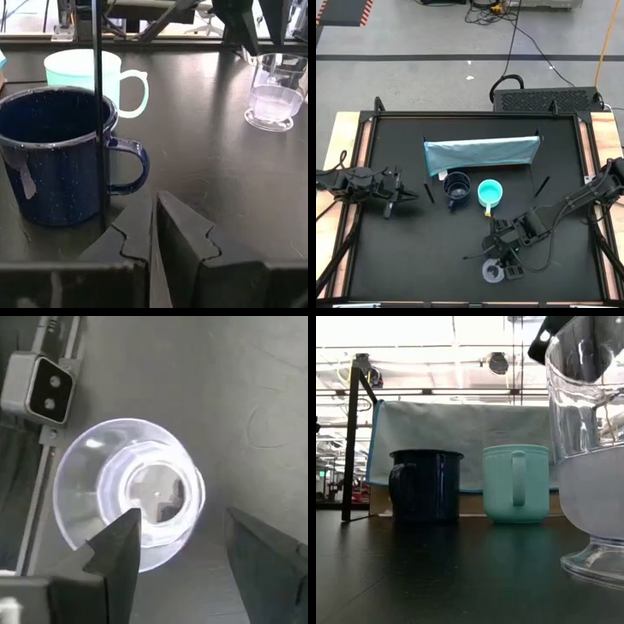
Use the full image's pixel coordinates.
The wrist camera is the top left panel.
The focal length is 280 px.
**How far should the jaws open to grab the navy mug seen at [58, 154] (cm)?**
9.0 cm

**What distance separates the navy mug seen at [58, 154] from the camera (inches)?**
7.5 in

